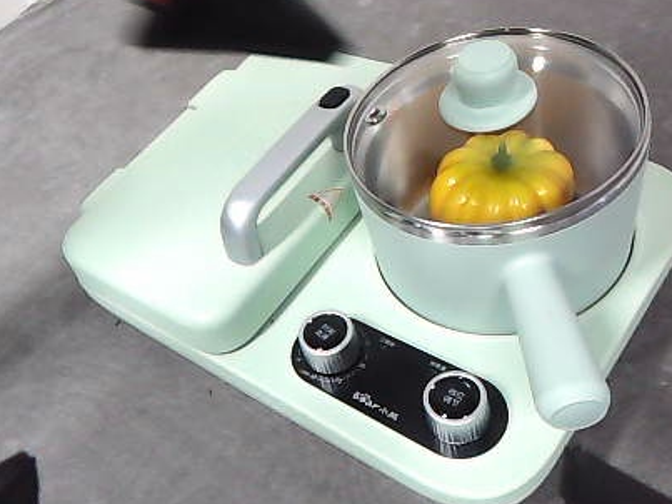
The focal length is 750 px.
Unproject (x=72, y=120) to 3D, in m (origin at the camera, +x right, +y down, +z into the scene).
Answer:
(-0.268, -0.133, 0.764)

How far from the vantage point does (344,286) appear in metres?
0.475

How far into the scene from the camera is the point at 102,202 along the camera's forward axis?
1.734ft

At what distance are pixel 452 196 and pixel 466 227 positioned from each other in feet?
0.228

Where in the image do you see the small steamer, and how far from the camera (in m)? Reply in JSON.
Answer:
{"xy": [486, 289], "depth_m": 0.397}

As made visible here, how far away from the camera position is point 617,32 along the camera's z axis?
66.9 cm

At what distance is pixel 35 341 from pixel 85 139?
242 mm

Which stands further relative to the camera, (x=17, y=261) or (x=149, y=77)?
(x=149, y=77)

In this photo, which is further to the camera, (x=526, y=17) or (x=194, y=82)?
(x=194, y=82)

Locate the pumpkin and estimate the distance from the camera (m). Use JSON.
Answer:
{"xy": [502, 181], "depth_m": 0.431}

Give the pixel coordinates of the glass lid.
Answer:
[586, 80]

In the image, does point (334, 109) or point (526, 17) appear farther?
point (526, 17)

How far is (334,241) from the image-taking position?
1.632 ft

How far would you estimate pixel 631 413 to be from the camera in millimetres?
443

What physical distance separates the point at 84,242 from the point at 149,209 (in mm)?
49

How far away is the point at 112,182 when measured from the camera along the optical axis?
547mm

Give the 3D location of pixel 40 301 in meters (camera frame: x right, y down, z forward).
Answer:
(-0.241, 0.040, 0.604)

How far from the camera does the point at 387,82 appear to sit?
1.472ft

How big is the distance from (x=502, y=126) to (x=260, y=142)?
7.84 inches

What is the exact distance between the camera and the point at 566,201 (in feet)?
1.423
